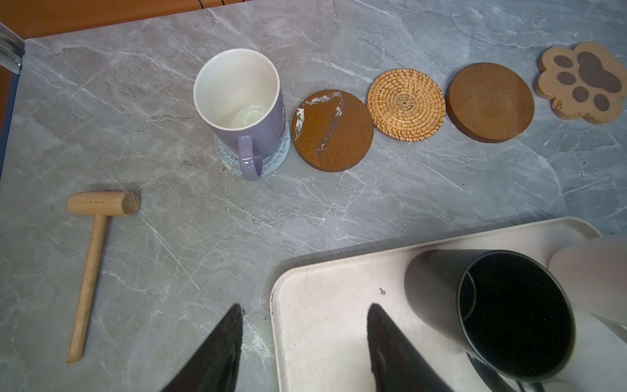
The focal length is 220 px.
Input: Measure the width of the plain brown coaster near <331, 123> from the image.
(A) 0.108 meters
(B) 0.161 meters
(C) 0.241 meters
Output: A
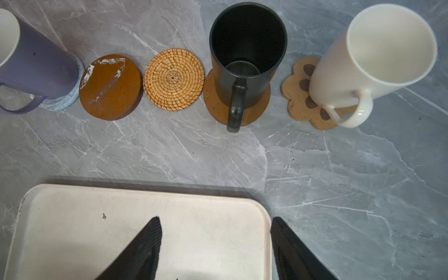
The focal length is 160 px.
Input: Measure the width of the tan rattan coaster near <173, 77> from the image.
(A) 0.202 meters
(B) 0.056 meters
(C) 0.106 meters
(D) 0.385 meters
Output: C
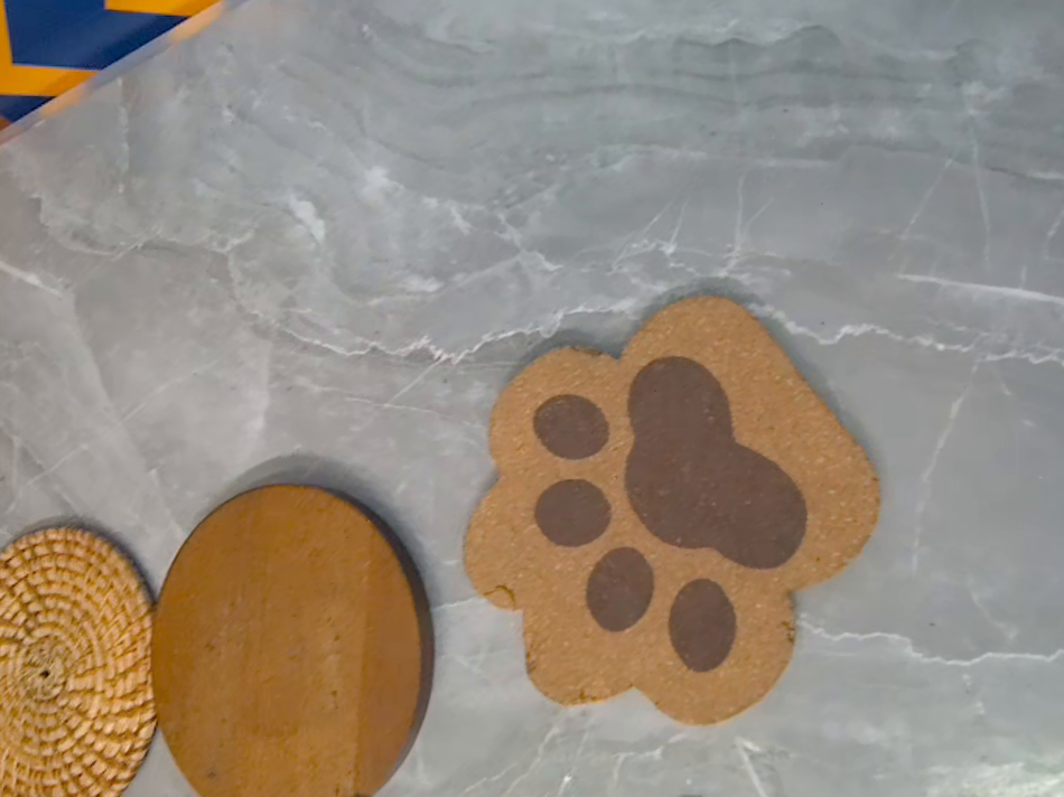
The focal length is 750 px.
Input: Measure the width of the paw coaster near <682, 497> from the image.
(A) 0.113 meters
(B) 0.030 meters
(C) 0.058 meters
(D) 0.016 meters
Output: A
